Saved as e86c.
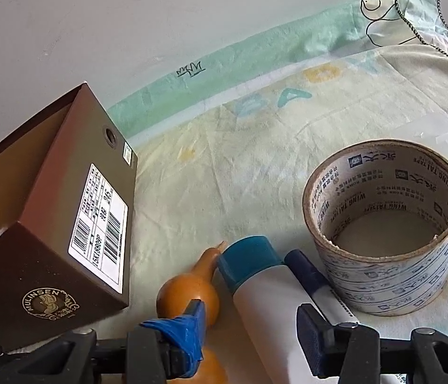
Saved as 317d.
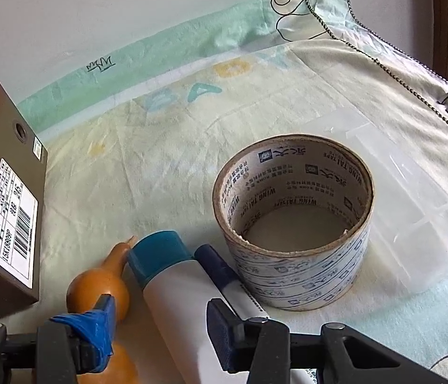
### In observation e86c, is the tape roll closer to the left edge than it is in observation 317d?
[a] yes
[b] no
[b] no

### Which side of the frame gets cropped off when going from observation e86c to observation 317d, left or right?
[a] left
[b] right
[a] left

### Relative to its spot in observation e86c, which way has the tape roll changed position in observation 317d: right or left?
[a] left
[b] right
[a] left

